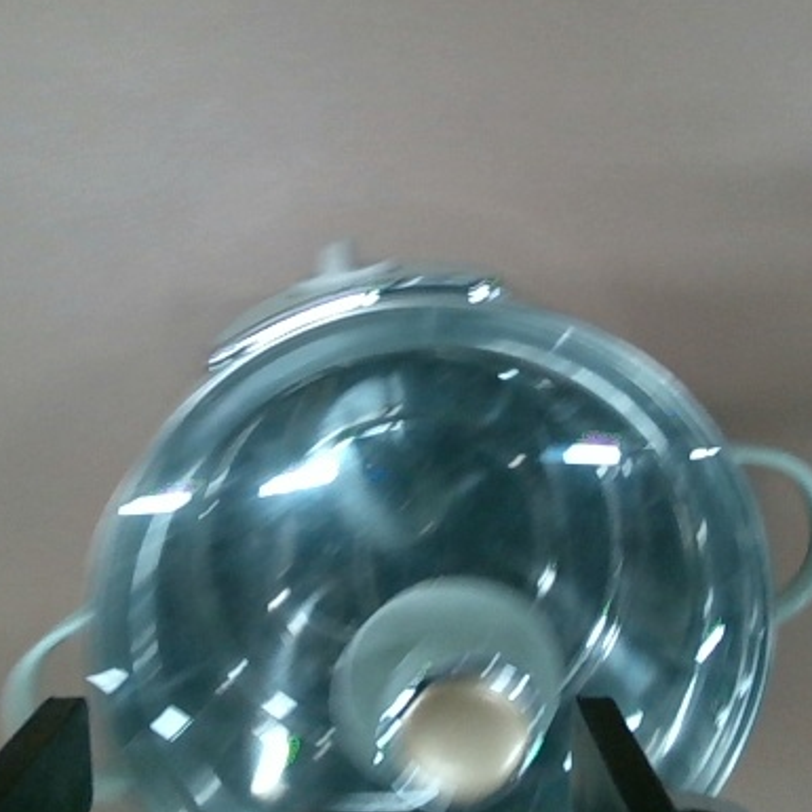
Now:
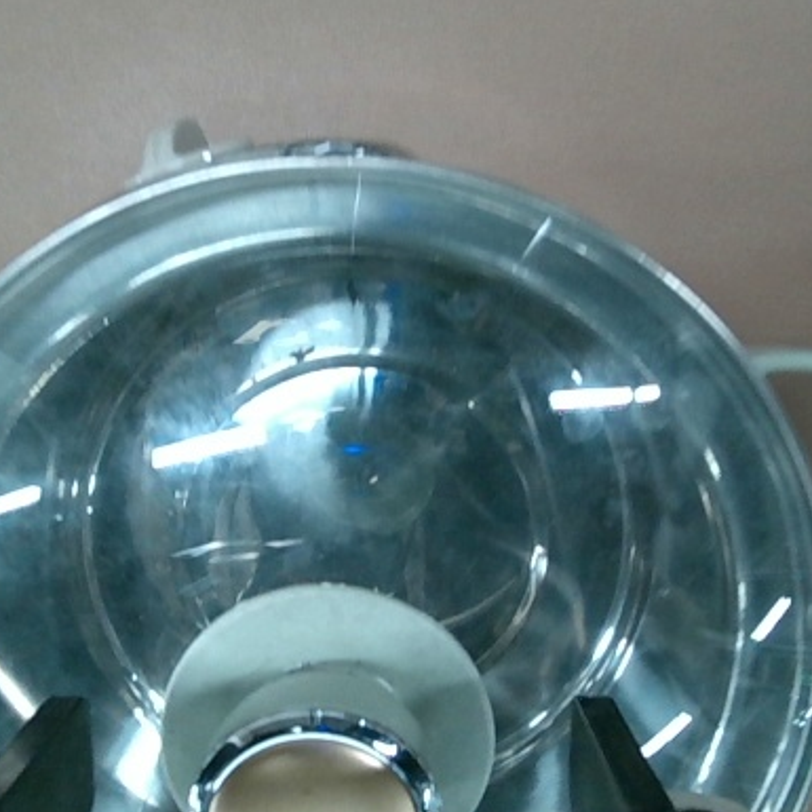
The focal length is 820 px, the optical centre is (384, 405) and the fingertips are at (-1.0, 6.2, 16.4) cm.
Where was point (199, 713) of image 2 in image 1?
[370, 664]
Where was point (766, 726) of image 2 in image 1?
[717, 699]
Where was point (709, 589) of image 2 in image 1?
[678, 602]
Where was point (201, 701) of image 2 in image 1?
[376, 657]
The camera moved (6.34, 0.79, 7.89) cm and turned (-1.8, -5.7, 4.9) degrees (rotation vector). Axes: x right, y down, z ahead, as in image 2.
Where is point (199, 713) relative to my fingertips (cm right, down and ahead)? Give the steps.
Match in image 1: (370, 664)
Lens distortion: small
With the camera's turn undone = (370, 664) rotated by (1.8, 5.7, -4.9) degrees = (472, 634)
Disparity in x = 472 - 199 = 273 px
Pixels from centre = 472 - 384 = 88 px
Depth = (focal length * move right - pixels from centre * move ahead) / disparity = (820 * 6.34 - 88 * 7.89) / 273 = (5198.8 - 694.32) / 273 = 4504.48 / 273 = 16.5 cm
Right of the camera = (x - centre x) * depth / focal length = (199 - 384) * 16.5 / 820 = -3.7 cm
Down from the camera = (y - centre y) * depth / focal length = (713 - 405) * 16.5 / 820 = 6.2 cm
Offset = (right, down, depth) - fingertips = (-3.7, 6.2, 16.5) - (-1.0, 6.2, 16.4) = (-2.7, 0.0, 0.1) cm
Is that point where the fingertips would close? maybe
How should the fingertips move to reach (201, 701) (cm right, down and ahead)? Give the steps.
Match in image 1: (376, 657)
Lens distortion: small
With the camera's turn undone = (376, 657) rotated by (1.8, 5.7, -4.9) degrees = (478, 627)
Disparity in x = 478 - 201 = 277 px
Pixels from centre = 478 - 384 = 94 px
Depth = (focal length * move right - pixels from centre * move ahead) / disparity = (820 * 6.34 - 94 * 7.89) / 277 = (5198.8 - 741.66) / 277 = 4457.14 / 277 = 16.1 cm
Right of the camera = (x - centre x) * depth / focal length = (201 - 384) * 16.1 / 820 = -3.6 cm
Down from the camera = (y - centre y) * depth / focal length = (701 - 405) * 16.1 / 820 = 5.8 cm
Offset = (right, down, depth) - fingertips = (-3.6, 5.8, 16.1) - (-1.0, 6.2, 16.4) = (-2.6, -0.4, -0.3) cm
Is that point where the fingertips would close? maybe
